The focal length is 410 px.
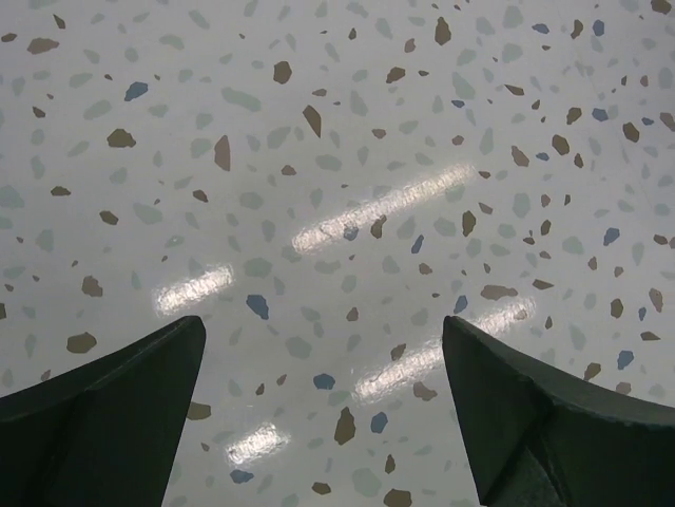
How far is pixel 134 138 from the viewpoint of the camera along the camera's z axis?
300mm

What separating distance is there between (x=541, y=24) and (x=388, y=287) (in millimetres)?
270

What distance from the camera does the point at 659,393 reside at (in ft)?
1.109

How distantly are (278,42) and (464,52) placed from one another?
155 mm

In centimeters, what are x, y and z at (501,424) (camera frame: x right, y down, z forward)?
(3.7, 3.9, 9.6)

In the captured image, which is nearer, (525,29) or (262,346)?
(262,346)

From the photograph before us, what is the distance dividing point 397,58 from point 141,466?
1.086ft

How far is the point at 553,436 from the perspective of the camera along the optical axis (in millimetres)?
73

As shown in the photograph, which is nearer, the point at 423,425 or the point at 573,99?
the point at 423,425

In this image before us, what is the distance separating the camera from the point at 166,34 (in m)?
0.311

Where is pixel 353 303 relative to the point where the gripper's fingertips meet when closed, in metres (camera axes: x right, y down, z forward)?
(0.015, 0.011, 0.162)

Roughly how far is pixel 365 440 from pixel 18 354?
0.814ft

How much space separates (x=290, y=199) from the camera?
311mm

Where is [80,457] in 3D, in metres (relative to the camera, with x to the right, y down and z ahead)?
(-0.050, 0.038, 0.078)

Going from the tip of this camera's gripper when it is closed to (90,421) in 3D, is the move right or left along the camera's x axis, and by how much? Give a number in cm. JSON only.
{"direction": "left", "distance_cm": 4.2}

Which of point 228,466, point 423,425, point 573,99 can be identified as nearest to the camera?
point 228,466

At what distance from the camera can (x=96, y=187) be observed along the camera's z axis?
29.3 centimetres

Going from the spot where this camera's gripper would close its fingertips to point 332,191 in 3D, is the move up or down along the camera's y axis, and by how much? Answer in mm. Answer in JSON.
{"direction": "up", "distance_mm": 74}

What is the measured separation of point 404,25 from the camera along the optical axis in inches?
13.36

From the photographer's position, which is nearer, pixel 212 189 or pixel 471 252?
pixel 212 189

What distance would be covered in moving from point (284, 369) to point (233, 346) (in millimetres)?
40

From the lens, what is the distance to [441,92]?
338 millimetres

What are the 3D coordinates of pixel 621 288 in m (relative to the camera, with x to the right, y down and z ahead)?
(0.234, 0.027, 0.343)

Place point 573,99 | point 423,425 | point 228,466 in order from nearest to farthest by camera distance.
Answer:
point 228,466, point 423,425, point 573,99

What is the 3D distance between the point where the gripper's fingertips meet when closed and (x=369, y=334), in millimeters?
167

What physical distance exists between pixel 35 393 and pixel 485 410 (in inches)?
4.01

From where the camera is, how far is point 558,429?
0.071 m
